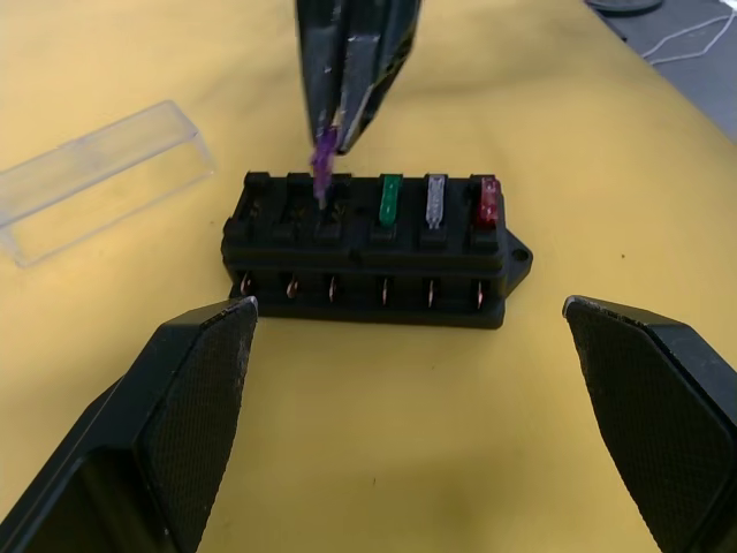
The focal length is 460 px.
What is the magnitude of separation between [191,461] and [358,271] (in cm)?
8.5

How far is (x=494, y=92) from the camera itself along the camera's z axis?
213mm

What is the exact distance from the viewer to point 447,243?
0.136 m

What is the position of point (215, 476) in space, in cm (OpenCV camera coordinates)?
(-2.5, 3.3, 7.5)

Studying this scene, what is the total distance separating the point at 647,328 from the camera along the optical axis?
0.074 meters

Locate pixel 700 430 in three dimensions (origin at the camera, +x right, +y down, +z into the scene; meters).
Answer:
(0.046, 0.021, 0.061)

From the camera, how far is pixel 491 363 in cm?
13.5

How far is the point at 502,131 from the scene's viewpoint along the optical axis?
19.5cm

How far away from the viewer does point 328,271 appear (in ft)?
0.475

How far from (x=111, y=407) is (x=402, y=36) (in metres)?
0.117

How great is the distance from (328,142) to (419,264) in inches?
1.78

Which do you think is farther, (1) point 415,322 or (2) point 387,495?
(1) point 415,322

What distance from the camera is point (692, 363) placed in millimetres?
66

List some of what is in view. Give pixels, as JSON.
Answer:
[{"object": "clear cover", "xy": [103, 180]}]

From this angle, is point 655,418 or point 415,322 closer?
point 655,418

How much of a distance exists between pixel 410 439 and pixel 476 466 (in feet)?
0.060

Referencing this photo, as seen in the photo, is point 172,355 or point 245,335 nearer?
point 172,355

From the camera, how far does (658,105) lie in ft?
0.661
